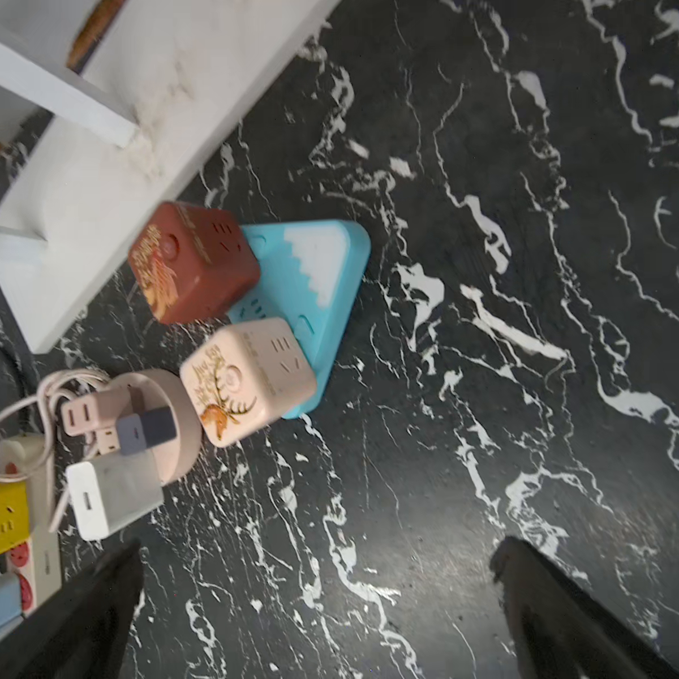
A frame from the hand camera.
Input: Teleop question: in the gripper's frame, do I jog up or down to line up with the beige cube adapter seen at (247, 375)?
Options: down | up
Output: down
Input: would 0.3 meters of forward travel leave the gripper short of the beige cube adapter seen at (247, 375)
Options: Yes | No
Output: No
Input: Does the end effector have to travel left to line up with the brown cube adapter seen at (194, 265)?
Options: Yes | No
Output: Yes
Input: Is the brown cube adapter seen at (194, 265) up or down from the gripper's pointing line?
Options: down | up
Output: up
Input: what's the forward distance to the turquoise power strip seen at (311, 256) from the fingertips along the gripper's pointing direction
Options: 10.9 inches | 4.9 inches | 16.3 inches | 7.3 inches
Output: 7.3 inches
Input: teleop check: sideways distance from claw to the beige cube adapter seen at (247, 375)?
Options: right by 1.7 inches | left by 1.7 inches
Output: left by 1.7 inches
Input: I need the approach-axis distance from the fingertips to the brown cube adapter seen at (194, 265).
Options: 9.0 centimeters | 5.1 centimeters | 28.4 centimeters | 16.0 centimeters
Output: 16.0 centimeters
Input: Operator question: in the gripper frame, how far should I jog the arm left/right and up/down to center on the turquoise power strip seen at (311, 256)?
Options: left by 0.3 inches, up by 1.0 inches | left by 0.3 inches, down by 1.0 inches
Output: left by 0.3 inches, up by 1.0 inches
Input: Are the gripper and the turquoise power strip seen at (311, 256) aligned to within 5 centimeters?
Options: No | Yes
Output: Yes
